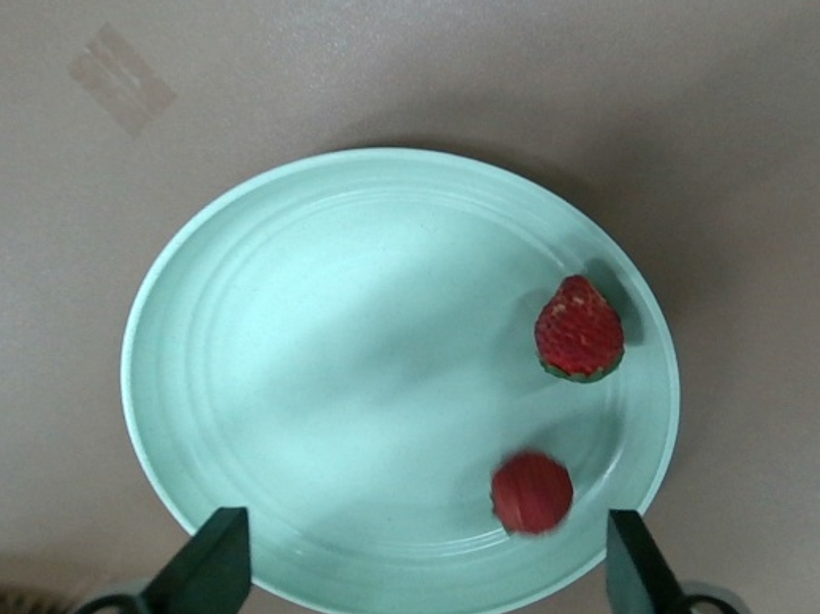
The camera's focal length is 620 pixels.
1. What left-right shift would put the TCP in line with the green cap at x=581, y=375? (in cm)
right: 5 cm
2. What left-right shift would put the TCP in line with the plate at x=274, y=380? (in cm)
left: 6 cm
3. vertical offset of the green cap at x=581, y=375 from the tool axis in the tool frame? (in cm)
up: 3 cm
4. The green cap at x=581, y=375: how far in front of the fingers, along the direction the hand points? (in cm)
4 cm
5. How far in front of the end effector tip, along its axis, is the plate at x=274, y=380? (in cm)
7 cm
